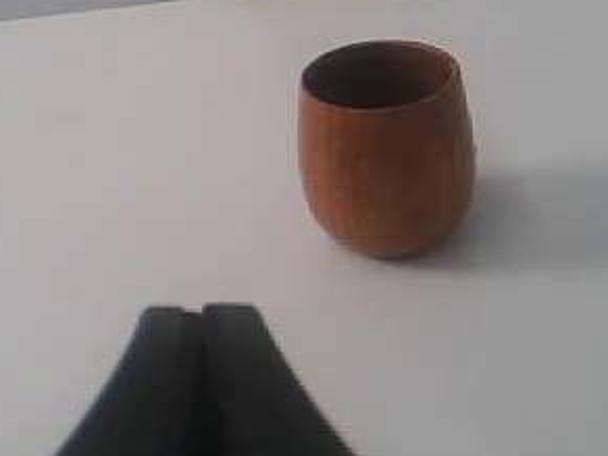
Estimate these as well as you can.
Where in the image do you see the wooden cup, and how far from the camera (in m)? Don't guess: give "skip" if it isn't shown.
390,148, 0.408 metres
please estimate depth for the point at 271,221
0.482 metres
